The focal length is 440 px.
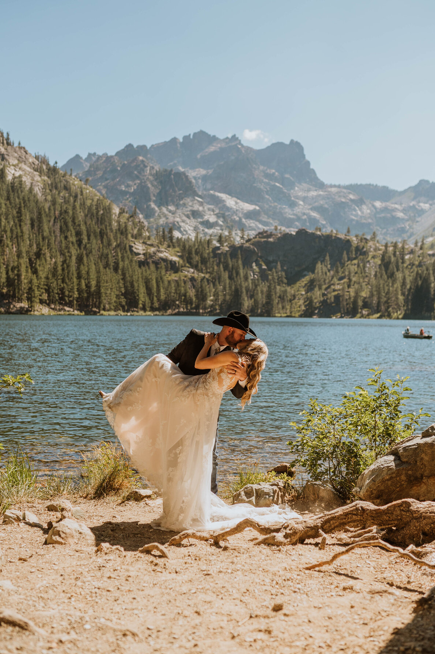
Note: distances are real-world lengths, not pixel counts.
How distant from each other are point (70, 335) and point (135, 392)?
57082 mm

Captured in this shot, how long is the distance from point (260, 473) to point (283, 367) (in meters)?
27.6

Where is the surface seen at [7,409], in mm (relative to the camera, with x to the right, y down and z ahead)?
(-9077, 3606, 18890)

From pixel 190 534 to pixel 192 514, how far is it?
421 millimetres

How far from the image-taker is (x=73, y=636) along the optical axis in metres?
3.12

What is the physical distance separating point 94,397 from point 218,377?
17703 millimetres

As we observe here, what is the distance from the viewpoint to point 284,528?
567cm

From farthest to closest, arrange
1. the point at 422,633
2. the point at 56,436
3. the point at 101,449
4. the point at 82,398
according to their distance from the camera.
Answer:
the point at 82,398 > the point at 56,436 > the point at 101,449 > the point at 422,633

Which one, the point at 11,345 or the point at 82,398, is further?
the point at 11,345

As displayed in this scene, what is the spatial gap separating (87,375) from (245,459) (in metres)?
19.0

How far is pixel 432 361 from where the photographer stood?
1708 inches

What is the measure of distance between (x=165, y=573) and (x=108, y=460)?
198 inches

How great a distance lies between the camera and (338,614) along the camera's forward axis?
3.54m

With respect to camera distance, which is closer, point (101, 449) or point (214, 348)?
point (214, 348)

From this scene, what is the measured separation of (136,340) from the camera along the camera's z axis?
190ft

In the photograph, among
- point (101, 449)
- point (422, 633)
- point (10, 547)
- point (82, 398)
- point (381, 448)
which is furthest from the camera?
point (82, 398)

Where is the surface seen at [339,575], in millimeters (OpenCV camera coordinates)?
(1235, 2521, 4411)

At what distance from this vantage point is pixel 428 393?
83.4ft

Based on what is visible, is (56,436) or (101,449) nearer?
(101,449)

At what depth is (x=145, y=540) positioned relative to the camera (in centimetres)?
580

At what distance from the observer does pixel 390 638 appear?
3052mm

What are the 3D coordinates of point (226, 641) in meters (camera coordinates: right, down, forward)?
(0.06, 2.35, 3.27)

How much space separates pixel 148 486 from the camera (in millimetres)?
10004
